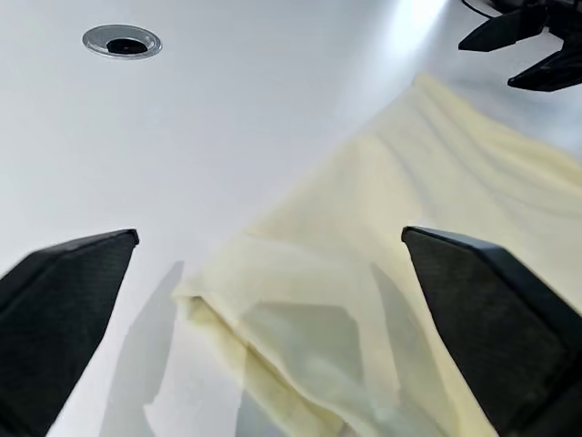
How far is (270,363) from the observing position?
112 mm

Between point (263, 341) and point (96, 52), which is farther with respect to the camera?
point (96, 52)

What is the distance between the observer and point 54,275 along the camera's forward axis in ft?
0.205

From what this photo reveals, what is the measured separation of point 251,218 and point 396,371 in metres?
0.104

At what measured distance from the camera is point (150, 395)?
0.104 metres

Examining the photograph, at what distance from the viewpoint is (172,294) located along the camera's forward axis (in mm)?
124

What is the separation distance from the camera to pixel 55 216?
13.8 cm

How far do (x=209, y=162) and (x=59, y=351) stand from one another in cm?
13.8

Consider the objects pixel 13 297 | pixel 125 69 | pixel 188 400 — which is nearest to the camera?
pixel 13 297

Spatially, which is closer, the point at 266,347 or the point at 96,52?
the point at 266,347

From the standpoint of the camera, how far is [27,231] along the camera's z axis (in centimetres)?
13.0

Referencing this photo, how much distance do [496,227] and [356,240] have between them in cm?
11.4

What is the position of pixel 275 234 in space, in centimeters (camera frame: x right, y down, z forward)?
(-0.9, 0.2, 15.4)

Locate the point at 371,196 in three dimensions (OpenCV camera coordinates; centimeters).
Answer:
(5.6, -2.4, 19.1)

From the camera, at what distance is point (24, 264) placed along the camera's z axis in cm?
6.2

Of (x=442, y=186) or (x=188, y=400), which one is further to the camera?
(x=442, y=186)

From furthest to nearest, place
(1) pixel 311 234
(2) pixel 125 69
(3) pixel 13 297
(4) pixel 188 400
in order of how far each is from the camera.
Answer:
(2) pixel 125 69 > (1) pixel 311 234 > (4) pixel 188 400 > (3) pixel 13 297

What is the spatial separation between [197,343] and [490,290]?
4.13 inches

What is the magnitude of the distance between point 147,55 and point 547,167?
0.380m

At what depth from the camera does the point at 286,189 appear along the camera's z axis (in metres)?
0.179

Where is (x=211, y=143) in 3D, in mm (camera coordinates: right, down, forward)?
(-55, -61, 192)

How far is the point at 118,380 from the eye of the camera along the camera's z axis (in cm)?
10.5

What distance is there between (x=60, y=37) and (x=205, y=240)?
246 mm
